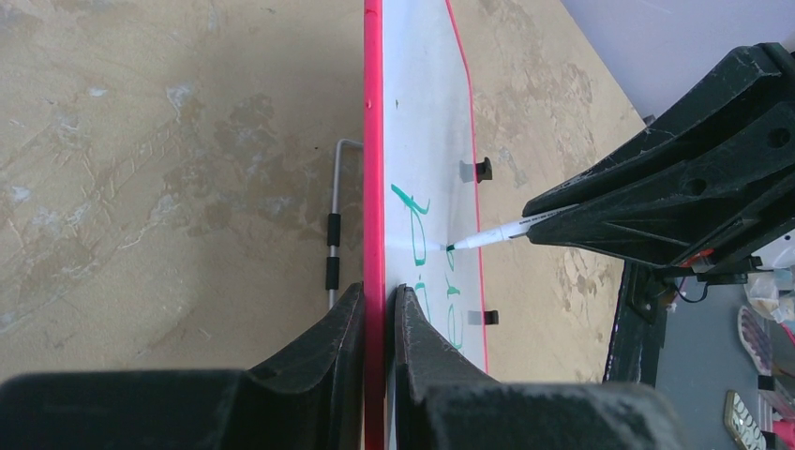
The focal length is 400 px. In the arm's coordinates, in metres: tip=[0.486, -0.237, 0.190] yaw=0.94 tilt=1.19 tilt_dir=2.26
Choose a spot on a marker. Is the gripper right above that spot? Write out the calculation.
Marker: pixel (512, 230)
Going straight down, the gripper lands at: (263, 317)
Gap right in the picture ≈ 0.096 m
Gap up in the picture ≈ 0.045 m
Picture right, in the arm's axes = (cos(yaw), sin(yaw)) = (cos(0.94), sin(0.94)) = (0.590, 0.808)
Picture up, in the arm's axes = (-sin(yaw), cos(yaw)) = (-0.808, 0.590)
Move = gap right × picture right + gap up × picture up = 0.096 × (0.590, 0.808) + 0.045 × (-0.808, 0.590) = (0.020, 0.104) m
Target = tip + move = (0.486, -0.237) + (0.020, 0.104) = (0.506, -0.133) m
Distance to move = √(0.020² + 0.104²) = 0.106 m
Lined up (within 0.02 m)? 0.106 ≥ 0.02, so no
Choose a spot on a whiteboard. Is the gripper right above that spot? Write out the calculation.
Whiteboard: pixel (428, 140)
Going straight down, the gripper lands at: (263, 317)
Gap right in the picture ≈ 0.042 m
Gap up in the picture ≈ 0.088 m
Picture right, in the arm's axes = (cos(yaw), sin(yaw)) = (cos(0.94), sin(0.94)) = (0.590, 0.808)
Picture up, in the arm's axes = (-sin(yaw), cos(yaw)) = (-0.808, 0.590)
Move = gap right × picture right + gap up × picture up = 0.042 × (0.590, 0.808) + 0.088 × (-0.808, 0.590) = (-0.046, 0.086) m
Target = tip + move = (0.486, -0.237) + (-0.046, 0.086) = (0.440, -0.151) m
Distance to move = √((-0.046)² + 0.086²) = 0.098 m
Lined up (within 0.02 m)? 0.098 ≥ 0.02, so no
